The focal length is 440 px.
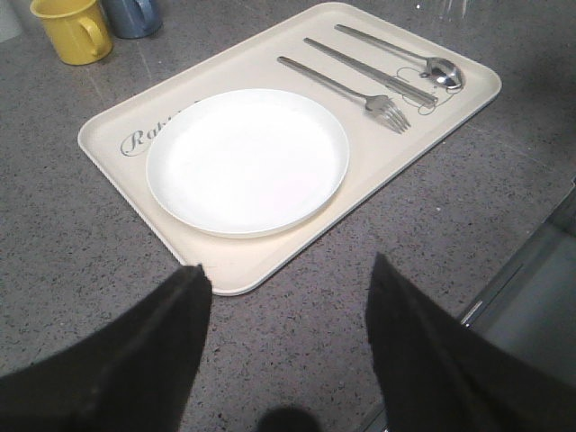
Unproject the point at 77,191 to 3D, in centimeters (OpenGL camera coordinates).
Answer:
(-19.5, 0.4, -41.2)

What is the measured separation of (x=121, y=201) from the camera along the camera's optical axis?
1.316 ft

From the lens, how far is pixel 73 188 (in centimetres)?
41.5

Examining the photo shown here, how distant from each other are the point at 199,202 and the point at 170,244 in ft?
0.16

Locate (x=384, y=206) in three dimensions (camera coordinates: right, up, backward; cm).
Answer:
(8.2, -0.9, -37.8)

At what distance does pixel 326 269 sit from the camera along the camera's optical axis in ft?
1.12

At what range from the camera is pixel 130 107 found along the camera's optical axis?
1.562 feet

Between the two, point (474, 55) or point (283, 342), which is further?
point (474, 55)

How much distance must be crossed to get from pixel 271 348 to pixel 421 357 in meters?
0.23

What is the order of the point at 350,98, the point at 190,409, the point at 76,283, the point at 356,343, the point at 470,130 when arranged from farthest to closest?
the point at 350,98
the point at 470,130
the point at 76,283
the point at 356,343
the point at 190,409

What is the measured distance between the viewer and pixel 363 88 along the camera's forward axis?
0.48 meters

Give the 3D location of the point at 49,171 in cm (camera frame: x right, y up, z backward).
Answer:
(-23.2, 2.4, -43.1)

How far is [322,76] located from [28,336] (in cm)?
36.9

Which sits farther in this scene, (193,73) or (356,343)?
(193,73)

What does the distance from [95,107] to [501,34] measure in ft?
1.57

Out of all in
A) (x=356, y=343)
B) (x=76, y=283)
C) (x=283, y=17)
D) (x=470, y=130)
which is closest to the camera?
(x=356, y=343)

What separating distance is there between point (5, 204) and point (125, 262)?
0.470 feet

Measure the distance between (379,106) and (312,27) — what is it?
0.593 feet

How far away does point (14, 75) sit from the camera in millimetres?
544

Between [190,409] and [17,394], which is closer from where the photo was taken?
[17,394]

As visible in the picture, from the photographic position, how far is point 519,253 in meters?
0.35

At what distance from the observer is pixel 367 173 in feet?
1.32

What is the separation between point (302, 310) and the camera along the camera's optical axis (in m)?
0.32
